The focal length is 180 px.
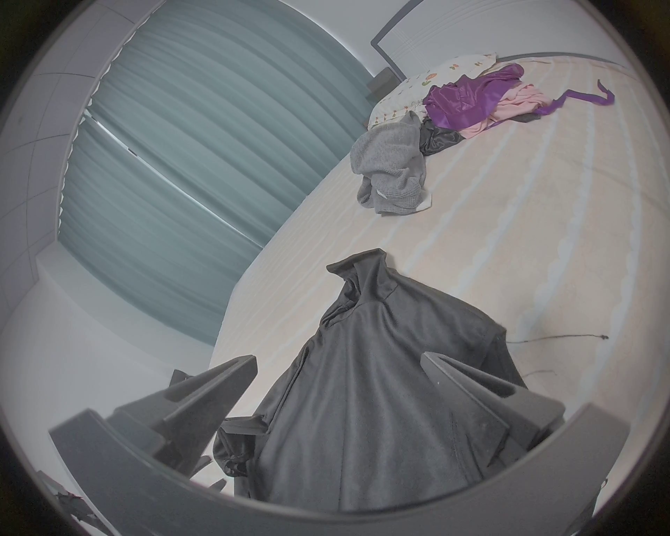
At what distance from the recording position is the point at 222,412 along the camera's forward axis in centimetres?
5.5

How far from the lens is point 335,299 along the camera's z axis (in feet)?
1.018

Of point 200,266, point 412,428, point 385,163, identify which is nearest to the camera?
point 412,428

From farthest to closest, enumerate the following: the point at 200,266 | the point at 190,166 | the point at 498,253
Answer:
the point at 200,266 > the point at 190,166 > the point at 498,253

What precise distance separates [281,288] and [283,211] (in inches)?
42.63

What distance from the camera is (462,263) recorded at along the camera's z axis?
17.6 centimetres

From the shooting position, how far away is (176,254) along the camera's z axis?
1349mm

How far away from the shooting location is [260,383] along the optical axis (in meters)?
0.330

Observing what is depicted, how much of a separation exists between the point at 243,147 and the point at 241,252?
0.878m

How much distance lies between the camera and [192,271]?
1479 millimetres

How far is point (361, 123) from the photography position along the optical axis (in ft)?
3.987

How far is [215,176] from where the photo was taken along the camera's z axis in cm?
114.4

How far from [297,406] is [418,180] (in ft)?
1.267

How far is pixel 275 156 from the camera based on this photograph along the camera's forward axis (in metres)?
1.200

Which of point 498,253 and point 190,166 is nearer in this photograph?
point 498,253

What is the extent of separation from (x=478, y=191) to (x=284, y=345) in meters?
0.432

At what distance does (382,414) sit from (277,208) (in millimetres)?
1502

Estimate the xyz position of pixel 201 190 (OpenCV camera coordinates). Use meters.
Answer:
(-1.053, -0.618, 1.162)

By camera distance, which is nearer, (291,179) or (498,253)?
(498,253)

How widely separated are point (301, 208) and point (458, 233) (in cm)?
93.8

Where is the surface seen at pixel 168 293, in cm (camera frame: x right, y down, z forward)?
(-180.0, 27.0, 151.6)

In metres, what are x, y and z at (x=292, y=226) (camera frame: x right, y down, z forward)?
(-0.210, -0.209, 0.883)

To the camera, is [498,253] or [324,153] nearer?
[498,253]
